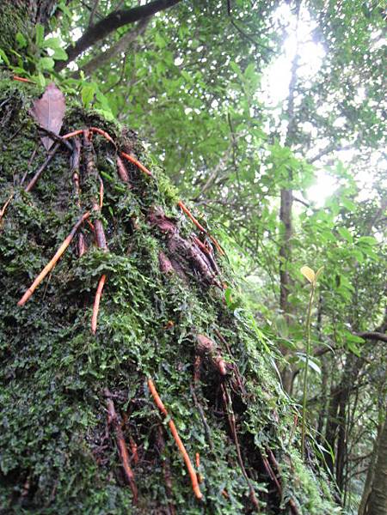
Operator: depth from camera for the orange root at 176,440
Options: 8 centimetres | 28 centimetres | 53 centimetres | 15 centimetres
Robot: 53 centimetres
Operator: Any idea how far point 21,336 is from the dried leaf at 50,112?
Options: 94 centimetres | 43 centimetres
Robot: 43 centimetres
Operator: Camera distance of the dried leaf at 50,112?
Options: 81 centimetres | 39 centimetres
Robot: 81 centimetres
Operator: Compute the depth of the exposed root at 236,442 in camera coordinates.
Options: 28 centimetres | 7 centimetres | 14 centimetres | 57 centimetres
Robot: 57 centimetres
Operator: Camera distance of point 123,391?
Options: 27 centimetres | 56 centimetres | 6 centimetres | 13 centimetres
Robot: 56 centimetres
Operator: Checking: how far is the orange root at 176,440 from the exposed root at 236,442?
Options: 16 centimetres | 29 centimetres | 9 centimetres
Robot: 9 centimetres
